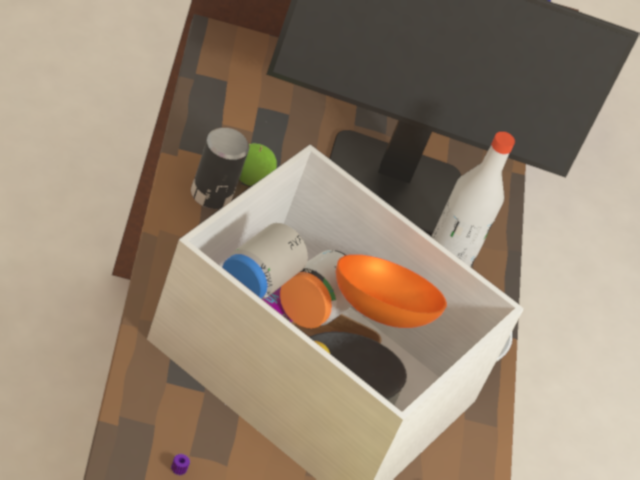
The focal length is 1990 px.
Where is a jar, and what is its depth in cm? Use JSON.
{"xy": [315, 292], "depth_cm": 280.4}
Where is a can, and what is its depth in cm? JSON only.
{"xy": [220, 168], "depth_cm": 302.4}
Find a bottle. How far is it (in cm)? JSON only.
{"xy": [474, 203], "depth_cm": 297.8}
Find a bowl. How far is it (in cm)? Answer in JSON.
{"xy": [388, 292], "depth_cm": 286.3}
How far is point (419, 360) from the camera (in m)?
2.992
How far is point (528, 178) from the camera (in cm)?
439.4
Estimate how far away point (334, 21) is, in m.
3.024
